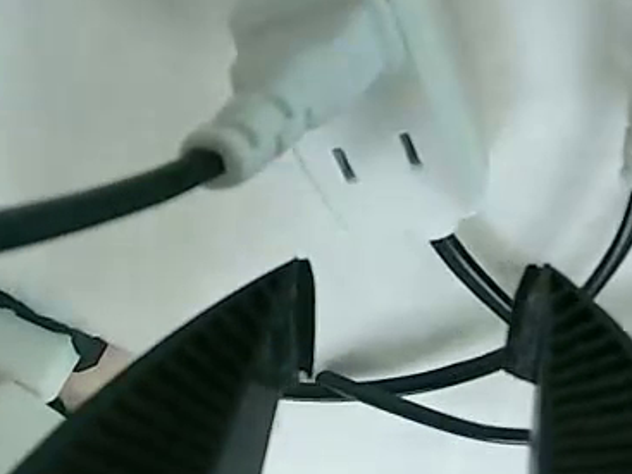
- What distance is there between the socket near (414, 107) and the spot at pixel (99, 292)? Answer in a sentence.
- The segment joining the socket near (414, 107) and the spot at pixel (99, 292) has a length of 10.1cm.
- What distance is there between the spot at pixel (136, 381) and the spot at pixel (515, 423)? Answer in a sentence.
- The segment joining the spot at pixel (136, 381) and the spot at pixel (515, 423) has a length of 11.6cm.
- What distance is there between the spot at pixel (254, 300) and the spot at pixel (467, 83)? Answer in a sentence.
- The segment joining the spot at pixel (254, 300) and the spot at pixel (467, 83) has a length of 5.4cm.
- What distance is there between the spot at pixel (19, 328) and the spot at pixel (417, 219)? Answer in a sentence.
- The segment joining the spot at pixel (19, 328) and the spot at pixel (417, 219) has a length of 10.8cm.
- The socket near (414, 107) or the spot at pixel (99, 292), farther from camera? Answer in a sentence.
- Measured from the camera, the farther of the socket near (414, 107) and the spot at pixel (99, 292) is the spot at pixel (99, 292).
- Check if the spot at pixel (467, 83) is closer to camera than the spot at pixel (136, 381).
- No.
- Tell me the distance from the viewpoint to the spot at pixel (417, 219). Answer in a sentence.
- The range from the camera to the spot at pixel (417, 219) is 15.2cm.
- The spot at pixel (254, 300) is it farther from camera than the spot at pixel (19, 328)?
- No.
